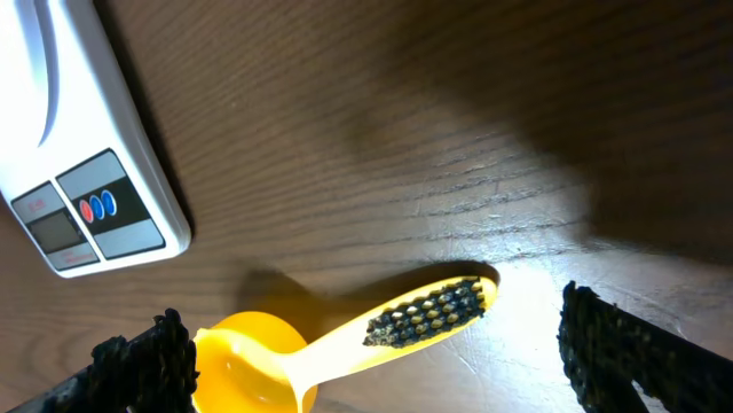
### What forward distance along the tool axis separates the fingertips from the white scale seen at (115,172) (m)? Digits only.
0.101

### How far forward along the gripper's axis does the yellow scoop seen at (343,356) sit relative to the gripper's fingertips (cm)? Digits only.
3.7

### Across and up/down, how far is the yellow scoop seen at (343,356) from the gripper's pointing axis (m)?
left 0.008; down 0.044

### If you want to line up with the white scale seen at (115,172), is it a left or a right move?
left

